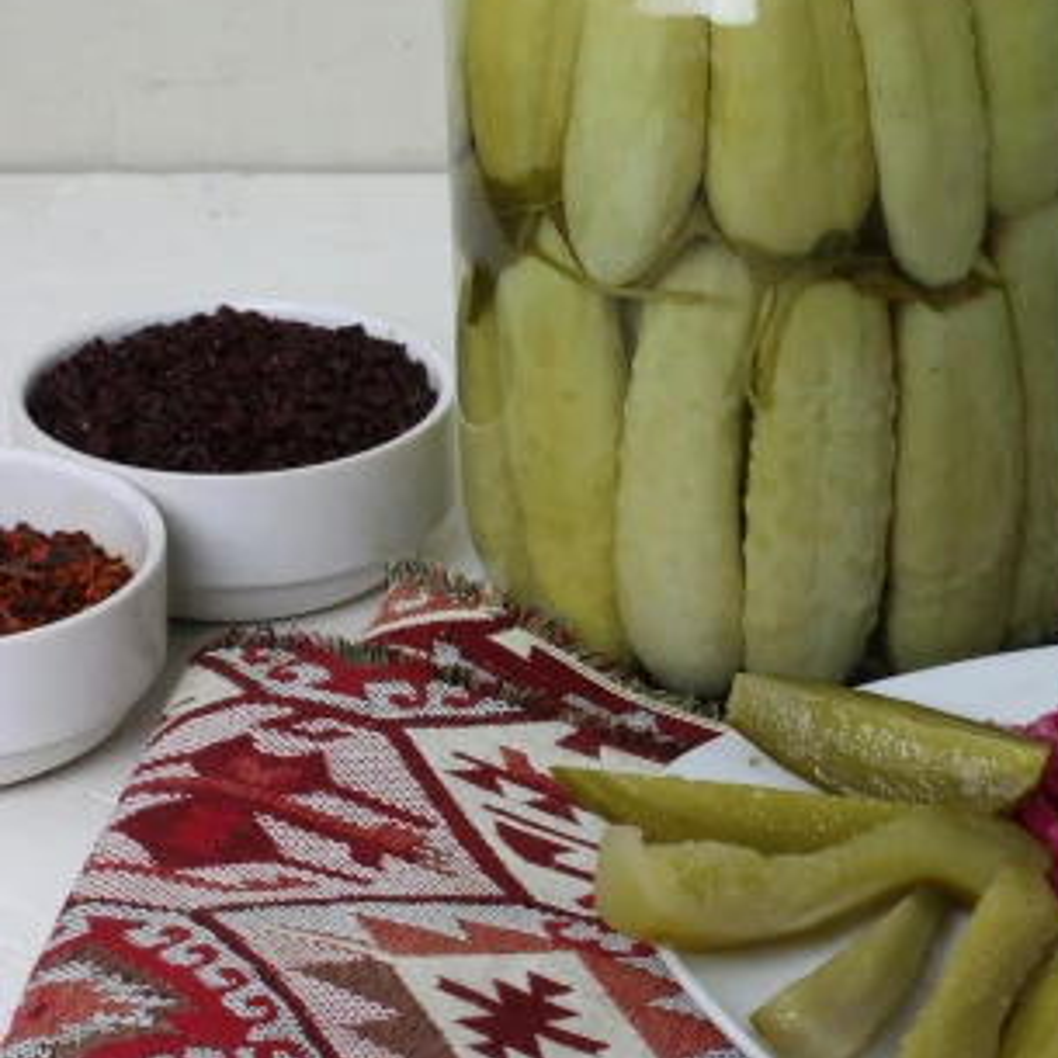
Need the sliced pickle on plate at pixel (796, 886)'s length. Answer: 0.092 meters
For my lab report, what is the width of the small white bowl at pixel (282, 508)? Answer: 0.100 meters
